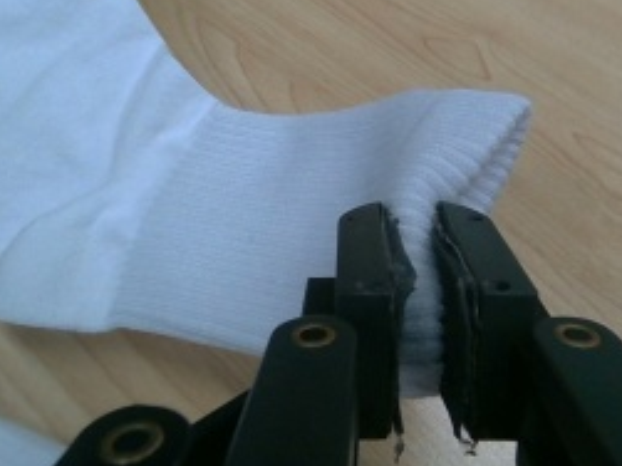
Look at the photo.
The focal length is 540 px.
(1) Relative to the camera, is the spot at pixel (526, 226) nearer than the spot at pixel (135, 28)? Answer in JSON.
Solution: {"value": true}
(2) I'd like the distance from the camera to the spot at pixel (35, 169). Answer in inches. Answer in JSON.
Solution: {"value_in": 7.5}
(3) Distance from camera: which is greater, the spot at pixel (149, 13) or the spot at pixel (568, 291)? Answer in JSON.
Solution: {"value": "spot at pixel (149, 13)"}
